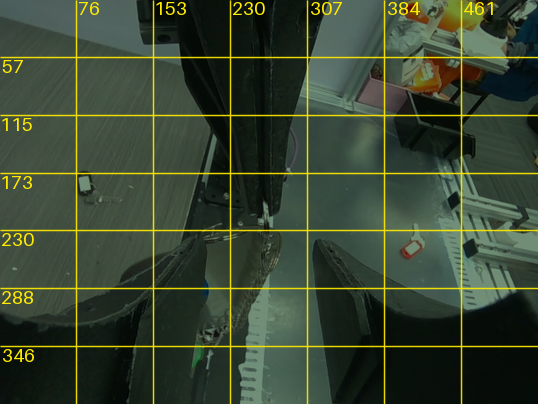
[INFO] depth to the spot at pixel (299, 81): 118 mm
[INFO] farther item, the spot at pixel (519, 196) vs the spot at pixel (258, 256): The spot at pixel (519, 196)
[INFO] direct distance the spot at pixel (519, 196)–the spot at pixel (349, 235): 2118 mm
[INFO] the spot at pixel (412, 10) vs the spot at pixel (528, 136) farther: The spot at pixel (528, 136)
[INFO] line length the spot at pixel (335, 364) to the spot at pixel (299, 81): 96 mm
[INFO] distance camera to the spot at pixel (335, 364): 106 mm
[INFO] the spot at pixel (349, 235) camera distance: 575 mm
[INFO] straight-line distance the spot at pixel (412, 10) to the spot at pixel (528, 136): 2199 mm
